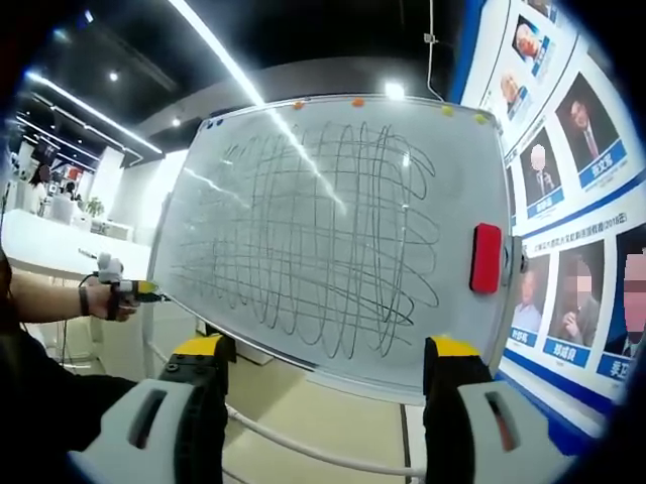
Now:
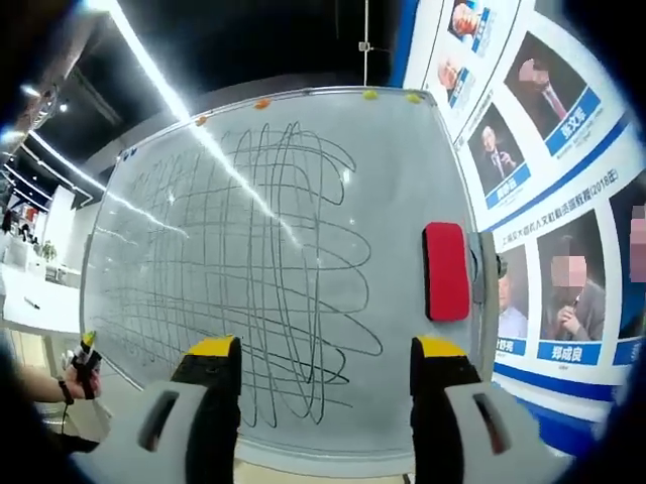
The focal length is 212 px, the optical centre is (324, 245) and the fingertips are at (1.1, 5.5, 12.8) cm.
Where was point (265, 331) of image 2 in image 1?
[361, 280]
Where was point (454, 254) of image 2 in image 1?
[493, 248]
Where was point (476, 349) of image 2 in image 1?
[498, 321]
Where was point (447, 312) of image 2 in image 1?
[483, 286]
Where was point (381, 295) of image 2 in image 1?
[443, 266]
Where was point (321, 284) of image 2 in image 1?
[405, 252]
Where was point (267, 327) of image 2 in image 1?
[364, 278]
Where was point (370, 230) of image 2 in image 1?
[441, 221]
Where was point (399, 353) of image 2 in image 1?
[448, 308]
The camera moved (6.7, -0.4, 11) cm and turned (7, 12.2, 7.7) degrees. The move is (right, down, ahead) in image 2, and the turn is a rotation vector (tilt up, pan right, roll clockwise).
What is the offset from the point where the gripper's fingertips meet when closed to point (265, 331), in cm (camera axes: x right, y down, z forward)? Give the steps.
In image 1: (361, 280)
Lens distortion: too large to triangulate
Depth by eye ~ 22.5 cm
Right of the camera ~ -6.8 cm
Down from the camera ~ 10.0 cm
From the fingertips = (right, down, depth) - fingertips = (-6.8, 10.0, 22.5) - (1.1, 5.5, 12.8) = (-7.9, 4.5, 9.7) cm
Is that point where the fingertips would close? no
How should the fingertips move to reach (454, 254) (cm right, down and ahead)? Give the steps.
In image 1: (493, 248)
Lens distortion: too large to triangulate
Depth by eye ~ 20.5 cm
Right of the camera ~ 14.5 cm
Down from the camera ~ 1.1 cm
From the fingertips = (right, down, depth) - fingertips = (14.5, 1.1, 20.5) - (1.1, 5.5, 12.8) = (13.4, -4.4, 7.7) cm
Is that point where the fingertips would close? no
